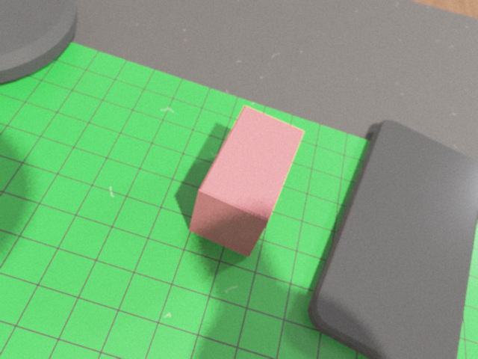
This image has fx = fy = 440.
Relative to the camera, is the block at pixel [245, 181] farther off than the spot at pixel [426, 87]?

nope

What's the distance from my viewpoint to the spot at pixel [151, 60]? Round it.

about 11 inches

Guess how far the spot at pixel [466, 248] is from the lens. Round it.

about 9 inches

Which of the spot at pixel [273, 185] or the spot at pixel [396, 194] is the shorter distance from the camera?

the spot at pixel [273, 185]

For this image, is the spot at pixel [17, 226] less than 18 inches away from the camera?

yep

